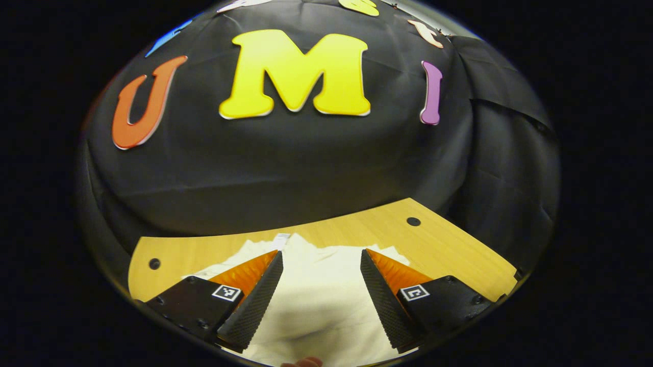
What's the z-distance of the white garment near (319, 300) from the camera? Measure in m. approx. 0.238 metres
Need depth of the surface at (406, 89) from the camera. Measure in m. approx. 0.382 metres
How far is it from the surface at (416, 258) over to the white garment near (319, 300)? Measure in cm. approx. 27.5 centimetres
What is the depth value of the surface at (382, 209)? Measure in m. approx. 0.565 metres
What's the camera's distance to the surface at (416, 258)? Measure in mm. approx. 344 millimetres
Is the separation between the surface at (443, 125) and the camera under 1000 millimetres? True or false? true
